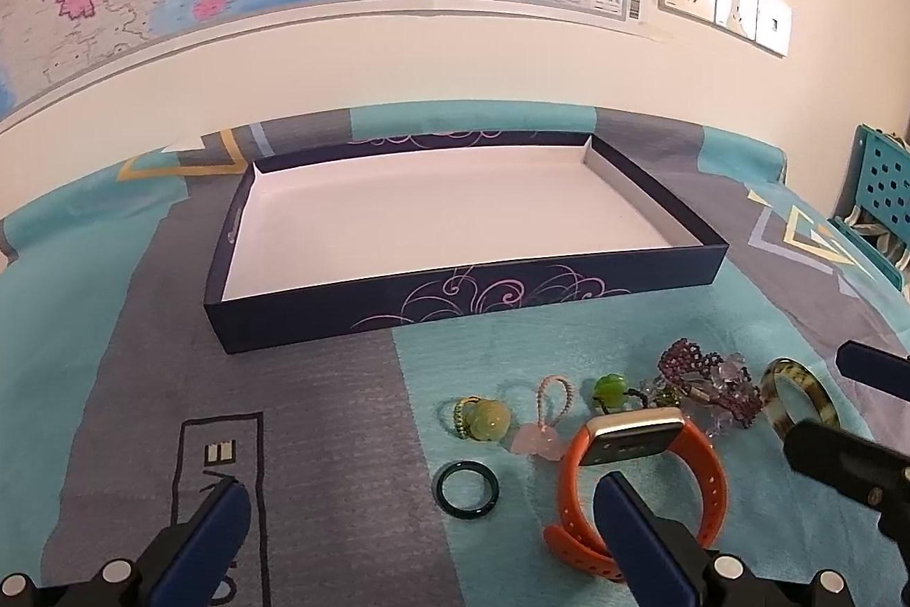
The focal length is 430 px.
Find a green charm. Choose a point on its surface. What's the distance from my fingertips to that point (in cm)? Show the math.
Where the fingertips would meet: at (418, 469), depth ~ 13.1 cm
Green charm: at (488, 417), depth ~ 15.9 cm
Ahead = object depth - fingertip depth = 15.9 - 13.1 = 2.8 cm
Right of the fingertips ~ 2.6 cm
Down from the fingertips ~ -1.3 cm
Total distance = sqrt(ahead**2 + right**2 + down**2) = sqrt(2.8**2 + 2.6**2 + (-1.3)**2) = 4.0 cm
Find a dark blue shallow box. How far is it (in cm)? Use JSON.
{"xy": [329, 307], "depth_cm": 18.8}
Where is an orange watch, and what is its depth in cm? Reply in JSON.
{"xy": [643, 433], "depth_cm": 13.8}
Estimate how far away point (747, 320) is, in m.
0.206
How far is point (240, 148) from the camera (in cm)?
33.6
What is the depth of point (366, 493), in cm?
14.8
